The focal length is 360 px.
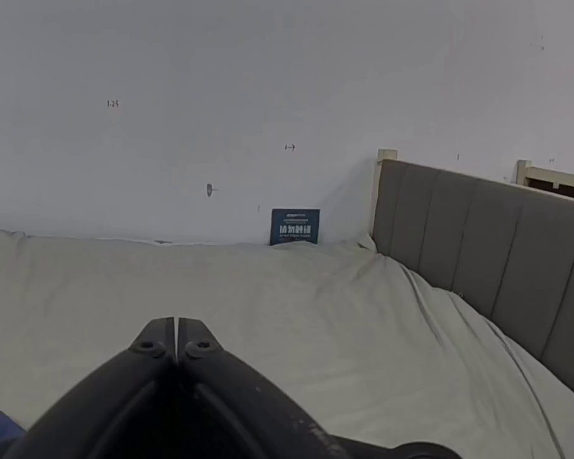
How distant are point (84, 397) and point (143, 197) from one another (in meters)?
1.144

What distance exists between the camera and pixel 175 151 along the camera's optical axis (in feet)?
3.616

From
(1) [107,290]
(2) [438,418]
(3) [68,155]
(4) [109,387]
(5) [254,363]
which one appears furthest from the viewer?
(3) [68,155]

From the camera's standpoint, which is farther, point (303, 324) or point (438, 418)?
point (303, 324)

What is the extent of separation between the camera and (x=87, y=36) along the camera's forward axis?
91.3 centimetres

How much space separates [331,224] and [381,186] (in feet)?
0.765

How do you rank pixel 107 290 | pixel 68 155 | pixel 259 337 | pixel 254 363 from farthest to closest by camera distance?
pixel 68 155, pixel 107 290, pixel 259 337, pixel 254 363

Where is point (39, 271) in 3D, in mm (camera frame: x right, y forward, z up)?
(-598, 735, -129)

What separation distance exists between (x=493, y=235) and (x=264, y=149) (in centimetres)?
76.3

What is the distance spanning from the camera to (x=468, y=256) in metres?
0.765

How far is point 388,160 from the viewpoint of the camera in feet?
3.905

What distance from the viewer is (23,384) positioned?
397 millimetres

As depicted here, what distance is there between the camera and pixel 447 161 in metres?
1.389

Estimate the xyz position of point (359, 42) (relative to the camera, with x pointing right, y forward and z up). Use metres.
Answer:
(0.296, 1.165, 0.645)

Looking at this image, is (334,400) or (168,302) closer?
(334,400)

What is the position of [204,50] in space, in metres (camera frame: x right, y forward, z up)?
(-0.249, 1.034, 0.578)

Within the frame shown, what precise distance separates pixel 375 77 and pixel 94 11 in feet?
3.344

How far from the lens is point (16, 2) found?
79.4cm

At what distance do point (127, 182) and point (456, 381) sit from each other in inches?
41.79

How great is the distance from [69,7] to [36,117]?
16.02 inches

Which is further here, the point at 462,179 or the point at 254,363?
the point at 462,179

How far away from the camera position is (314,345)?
2.122 feet

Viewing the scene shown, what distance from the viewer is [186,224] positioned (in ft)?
3.861
